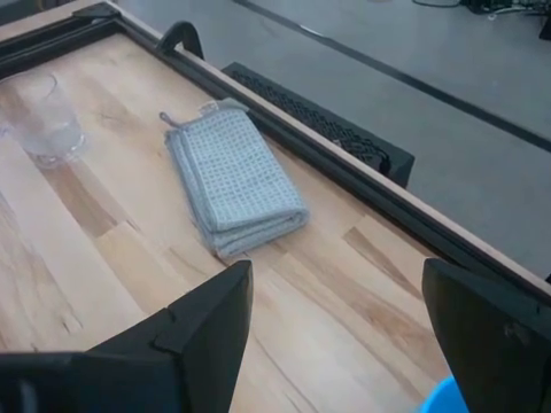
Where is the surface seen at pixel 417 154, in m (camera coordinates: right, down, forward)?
(0.625, -0.230, 1.602)

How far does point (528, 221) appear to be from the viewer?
1333mm

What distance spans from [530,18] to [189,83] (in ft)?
8.77

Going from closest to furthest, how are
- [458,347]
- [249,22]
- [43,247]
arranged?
[458,347], [43,247], [249,22]

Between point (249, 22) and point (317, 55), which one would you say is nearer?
point (317, 55)

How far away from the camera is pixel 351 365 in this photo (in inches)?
11.33

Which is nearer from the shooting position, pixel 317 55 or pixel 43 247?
pixel 43 247

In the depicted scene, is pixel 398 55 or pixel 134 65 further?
pixel 398 55

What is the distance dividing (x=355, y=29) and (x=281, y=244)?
7.623ft

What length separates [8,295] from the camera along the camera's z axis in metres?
0.35

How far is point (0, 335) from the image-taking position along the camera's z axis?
0.33 metres

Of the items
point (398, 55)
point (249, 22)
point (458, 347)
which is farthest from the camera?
point (249, 22)

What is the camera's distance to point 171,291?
13.50 inches

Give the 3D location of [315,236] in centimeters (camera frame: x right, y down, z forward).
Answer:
(3.9, 3.0, 36.6)

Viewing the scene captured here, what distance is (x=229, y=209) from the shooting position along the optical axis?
14.25 inches

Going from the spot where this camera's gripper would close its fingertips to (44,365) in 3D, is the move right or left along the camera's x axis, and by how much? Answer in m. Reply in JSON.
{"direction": "left", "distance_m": 0.041}

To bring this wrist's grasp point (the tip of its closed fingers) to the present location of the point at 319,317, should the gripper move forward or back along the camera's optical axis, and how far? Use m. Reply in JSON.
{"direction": "forward", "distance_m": 0.207}

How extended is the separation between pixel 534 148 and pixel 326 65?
1134mm

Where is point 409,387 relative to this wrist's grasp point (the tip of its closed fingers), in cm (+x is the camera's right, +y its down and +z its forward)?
(8.3, 11.8, 16.5)

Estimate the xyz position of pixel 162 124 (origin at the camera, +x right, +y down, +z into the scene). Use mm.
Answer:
(-145, -106, 494)

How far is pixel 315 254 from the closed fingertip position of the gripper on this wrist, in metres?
0.25

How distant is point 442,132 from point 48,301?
67.06 inches

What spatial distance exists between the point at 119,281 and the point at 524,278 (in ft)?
1.18

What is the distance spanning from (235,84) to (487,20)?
249.6 centimetres

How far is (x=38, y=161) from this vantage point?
469 mm

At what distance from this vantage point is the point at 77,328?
1.077ft

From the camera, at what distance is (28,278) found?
365mm
